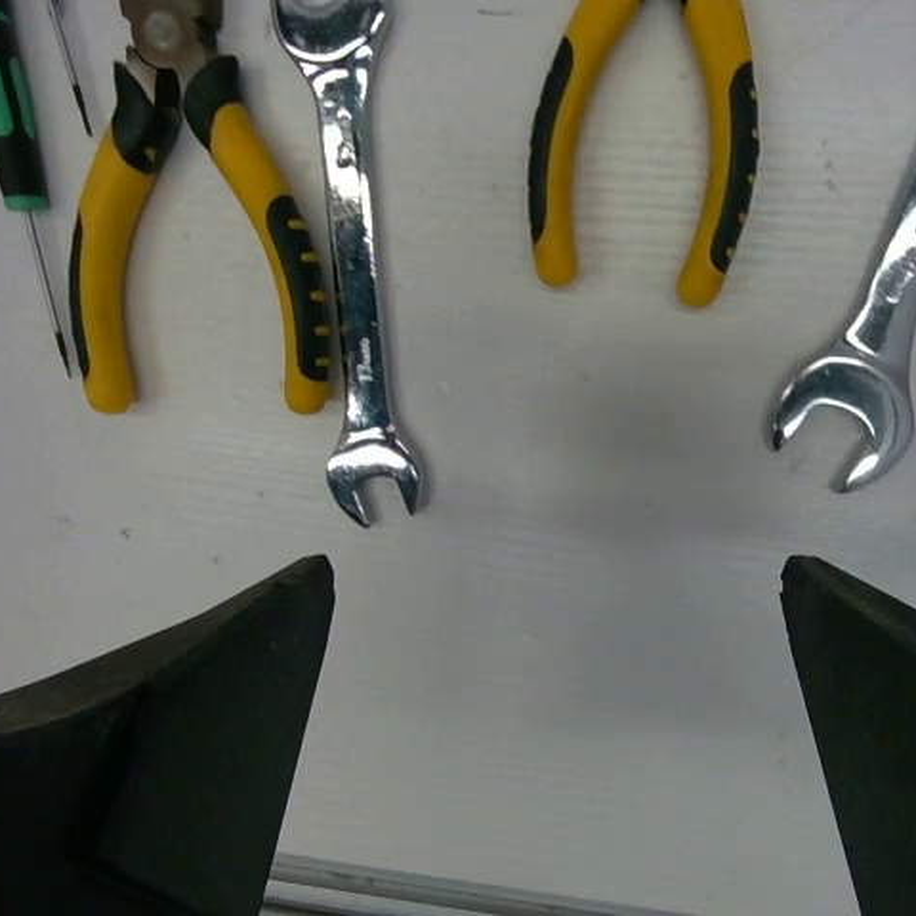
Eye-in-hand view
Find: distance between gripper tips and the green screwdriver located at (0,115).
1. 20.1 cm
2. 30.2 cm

1

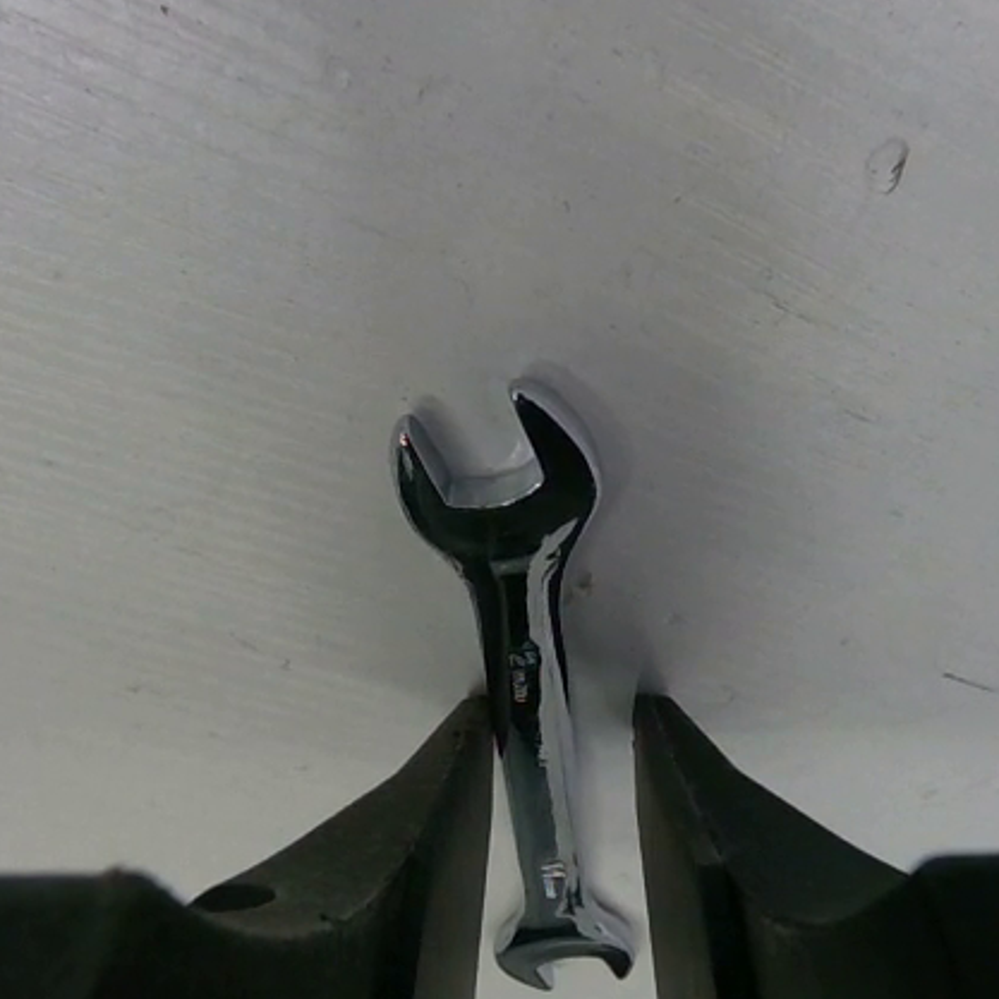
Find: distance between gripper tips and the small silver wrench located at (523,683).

1.7 cm

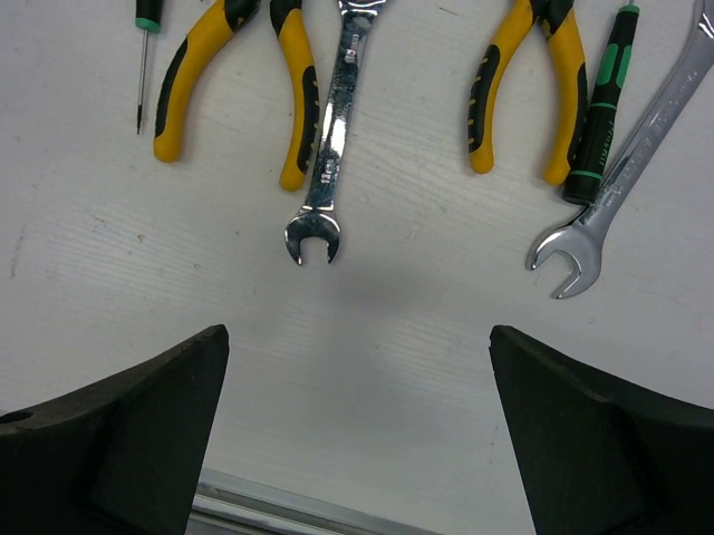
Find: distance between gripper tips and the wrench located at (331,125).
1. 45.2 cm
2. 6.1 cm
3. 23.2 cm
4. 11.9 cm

4

